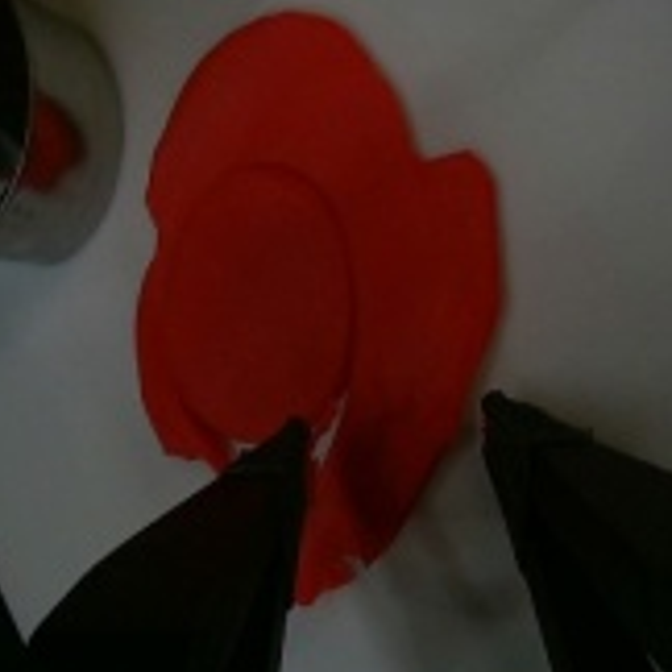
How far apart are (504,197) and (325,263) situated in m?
0.04

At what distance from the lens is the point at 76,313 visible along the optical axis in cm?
19.6

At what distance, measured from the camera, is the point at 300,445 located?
0.457ft

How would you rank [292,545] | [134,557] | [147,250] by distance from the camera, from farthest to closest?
[147,250], [292,545], [134,557]

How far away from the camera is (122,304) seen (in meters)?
0.19

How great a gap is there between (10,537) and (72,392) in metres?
0.04

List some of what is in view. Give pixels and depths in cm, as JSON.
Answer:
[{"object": "dough", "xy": [300, 288], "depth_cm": 16.5}]

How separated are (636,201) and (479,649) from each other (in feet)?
0.29

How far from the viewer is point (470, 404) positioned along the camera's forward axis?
0.15m

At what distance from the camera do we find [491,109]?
0.501 ft

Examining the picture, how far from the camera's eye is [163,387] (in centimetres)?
18.0

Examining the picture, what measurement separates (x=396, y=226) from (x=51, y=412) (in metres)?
0.11

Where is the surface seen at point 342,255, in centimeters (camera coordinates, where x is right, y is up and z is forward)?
(0.2, 1.5, 16.1)

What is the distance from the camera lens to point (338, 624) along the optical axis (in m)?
0.17

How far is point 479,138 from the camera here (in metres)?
0.15

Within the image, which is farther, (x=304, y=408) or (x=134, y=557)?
(x=304, y=408)

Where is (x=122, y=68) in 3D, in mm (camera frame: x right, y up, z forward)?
(-61, 57, 189)
